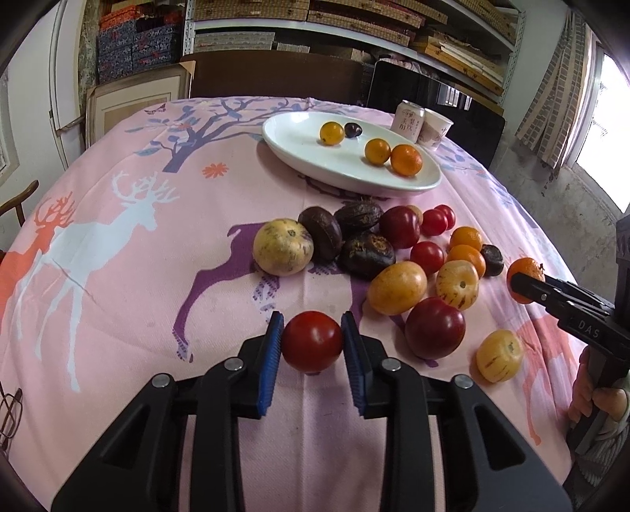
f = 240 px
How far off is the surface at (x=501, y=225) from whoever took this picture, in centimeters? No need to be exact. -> 29cm or so.
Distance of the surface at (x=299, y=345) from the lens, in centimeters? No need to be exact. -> 11cm or so.
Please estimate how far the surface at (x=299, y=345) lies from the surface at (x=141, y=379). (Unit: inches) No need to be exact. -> Estimated: 4in.
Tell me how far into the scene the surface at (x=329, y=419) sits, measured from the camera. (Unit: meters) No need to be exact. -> Roughly 0.11m.
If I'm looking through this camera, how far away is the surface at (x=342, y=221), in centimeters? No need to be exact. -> Approximately 19cm.
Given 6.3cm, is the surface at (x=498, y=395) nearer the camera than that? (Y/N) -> N
